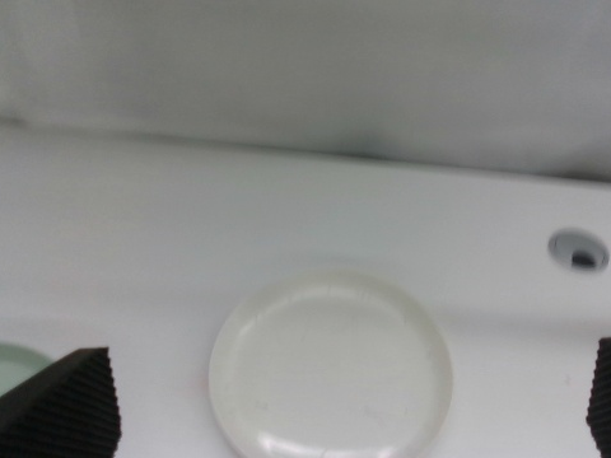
camera range to the cream-white bowl near (x=331, y=363): 45 cm
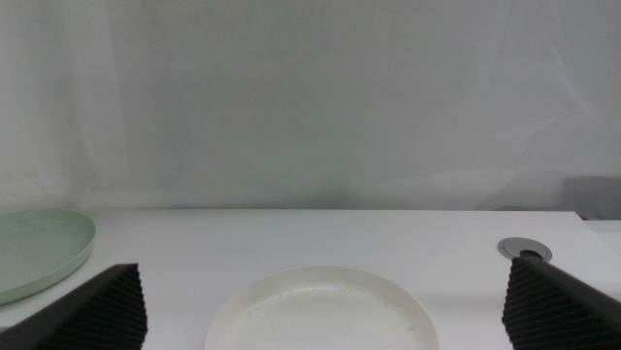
camera range to the cream-white bowl near (x=322, y=313): 40 cm
